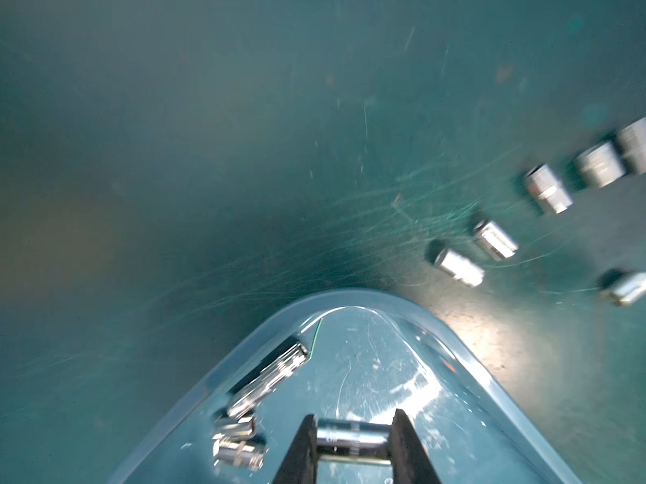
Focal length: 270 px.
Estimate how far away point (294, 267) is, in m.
0.15
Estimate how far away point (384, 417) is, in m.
0.16
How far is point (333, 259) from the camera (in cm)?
15.5
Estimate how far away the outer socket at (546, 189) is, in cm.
14.3
